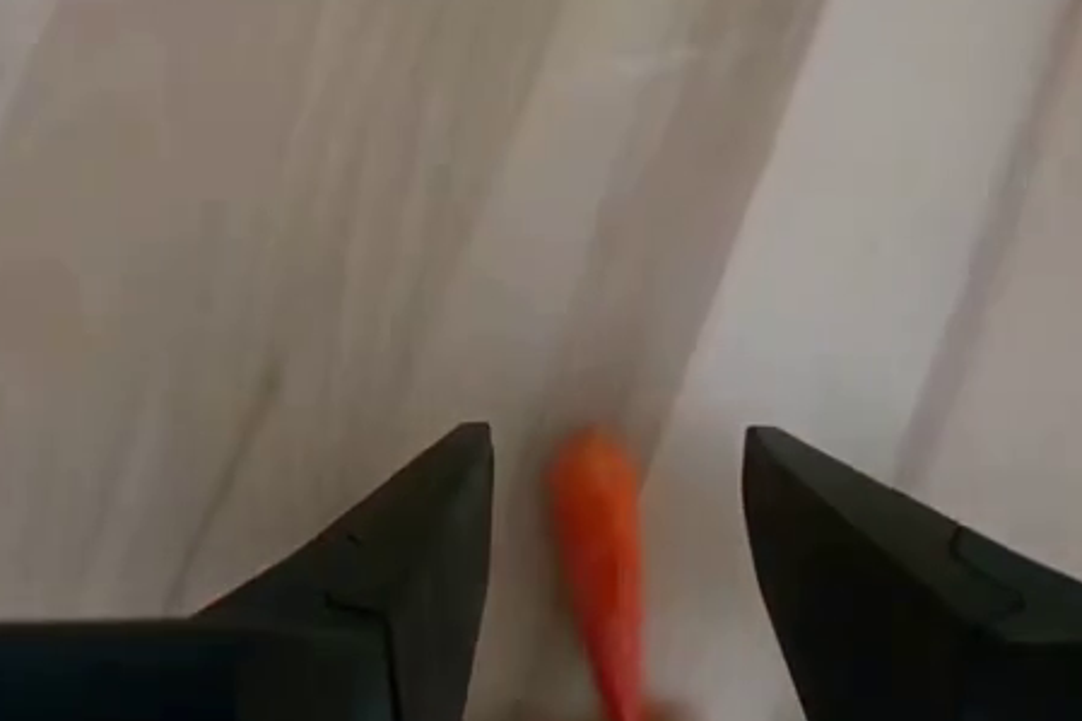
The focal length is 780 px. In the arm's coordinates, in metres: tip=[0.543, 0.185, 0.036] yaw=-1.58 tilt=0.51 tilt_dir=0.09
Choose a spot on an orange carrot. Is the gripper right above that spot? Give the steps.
Orange carrot: at (596, 517)
Where the gripper would land: (618, 457)
Error right in the picture ≈ -0.004 m
Error up in the picture ≈ -0.010 m
Picture right, in the arm's axes = (cos(yaw), sin(yaw)) = (cos(-1.58), sin(-1.58)) = (-0.009, -1.000)
Picture up, in the arm's axes = (-sin(yaw), cos(yaw)) = (1.000, -0.009)
Move = error right · picture right + error up · picture up = -0.004 · (-0.009, -1.000) + (-0.010) · (1.000, -0.009) = (-0.010, 0.004) m
Target = tip + move = (0.543, 0.185) + (-0.010, 0.004) = (0.533, 0.189) m
Length of the move = √((-0.010)² + 0.004²) = 0.011 m
Lined up (within 0.02 m)? 0.011 < 0.02, so yes
